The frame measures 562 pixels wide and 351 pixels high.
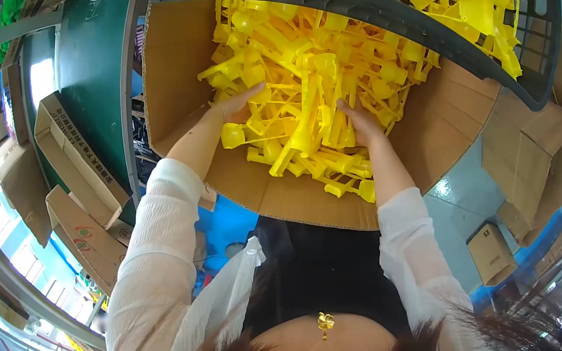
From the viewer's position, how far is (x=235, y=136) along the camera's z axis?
1.442ft

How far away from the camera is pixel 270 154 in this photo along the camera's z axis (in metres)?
0.50

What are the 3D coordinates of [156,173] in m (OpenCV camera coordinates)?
(-0.177, -0.001, 0.281)

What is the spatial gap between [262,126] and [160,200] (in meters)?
0.25

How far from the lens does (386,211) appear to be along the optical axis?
0.33 metres

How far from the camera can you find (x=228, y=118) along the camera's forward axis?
16.97 inches

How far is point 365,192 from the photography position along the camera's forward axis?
19.04 inches

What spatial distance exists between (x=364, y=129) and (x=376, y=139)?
3.2cm

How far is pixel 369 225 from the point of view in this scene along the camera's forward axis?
16.43 inches

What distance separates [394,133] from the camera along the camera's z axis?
0.54m

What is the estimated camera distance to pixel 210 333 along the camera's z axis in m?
0.14

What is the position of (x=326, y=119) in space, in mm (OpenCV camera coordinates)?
(76, -95, 363)

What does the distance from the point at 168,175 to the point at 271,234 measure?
27.2 cm

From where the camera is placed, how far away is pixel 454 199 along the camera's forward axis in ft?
3.75

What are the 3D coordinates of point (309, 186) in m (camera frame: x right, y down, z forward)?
(0.062, 0.025, 0.489)

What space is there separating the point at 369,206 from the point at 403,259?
9.35 inches
